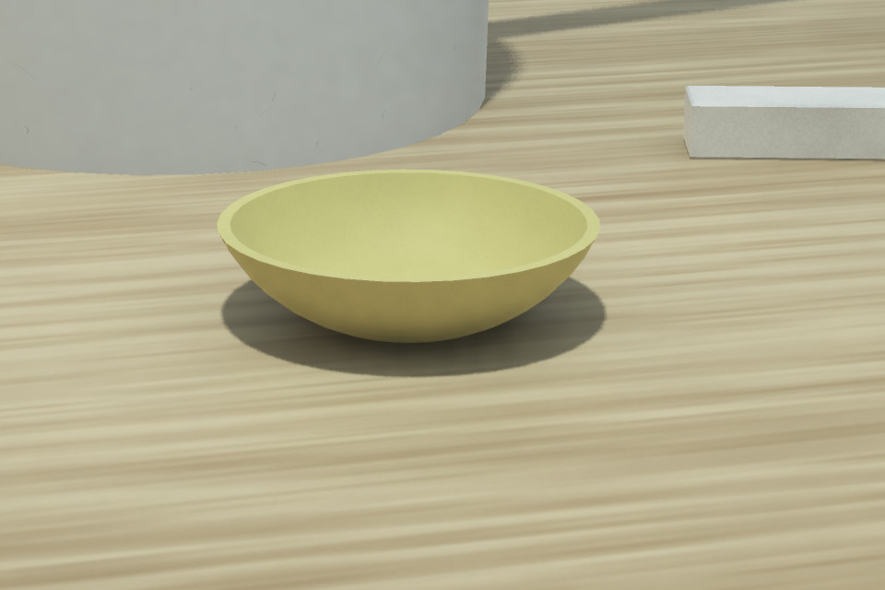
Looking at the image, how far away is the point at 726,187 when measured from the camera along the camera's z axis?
2.097 feet

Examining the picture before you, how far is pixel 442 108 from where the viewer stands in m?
0.690

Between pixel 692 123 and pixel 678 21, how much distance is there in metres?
0.192

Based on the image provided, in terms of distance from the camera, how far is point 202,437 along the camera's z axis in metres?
0.465

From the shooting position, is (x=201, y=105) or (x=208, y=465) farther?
(x=201, y=105)

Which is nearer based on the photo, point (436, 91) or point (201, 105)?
point (201, 105)

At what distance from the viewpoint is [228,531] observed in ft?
1.385

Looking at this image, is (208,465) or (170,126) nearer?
(208,465)

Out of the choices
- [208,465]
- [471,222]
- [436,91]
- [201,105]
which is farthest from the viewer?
[436,91]

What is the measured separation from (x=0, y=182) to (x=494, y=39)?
0.235 meters

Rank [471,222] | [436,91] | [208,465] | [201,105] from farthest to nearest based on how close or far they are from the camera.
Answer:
[436,91], [201,105], [471,222], [208,465]

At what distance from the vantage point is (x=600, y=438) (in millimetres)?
466

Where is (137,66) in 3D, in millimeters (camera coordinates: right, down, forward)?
(-85, -63, 637)

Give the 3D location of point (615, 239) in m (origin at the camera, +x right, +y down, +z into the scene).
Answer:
(0.045, -0.014, 0.593)

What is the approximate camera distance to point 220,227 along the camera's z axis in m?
0.525

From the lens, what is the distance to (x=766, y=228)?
60.3 cm

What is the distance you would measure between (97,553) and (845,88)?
0.341 meters

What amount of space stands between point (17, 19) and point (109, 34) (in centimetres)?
2.7

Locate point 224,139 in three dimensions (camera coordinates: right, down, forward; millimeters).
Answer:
(-61, -44, 647)

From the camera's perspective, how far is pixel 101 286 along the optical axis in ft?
1.821

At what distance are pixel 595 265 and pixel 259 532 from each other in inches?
6.85

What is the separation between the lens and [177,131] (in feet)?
2.113

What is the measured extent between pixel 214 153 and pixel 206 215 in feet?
0.135
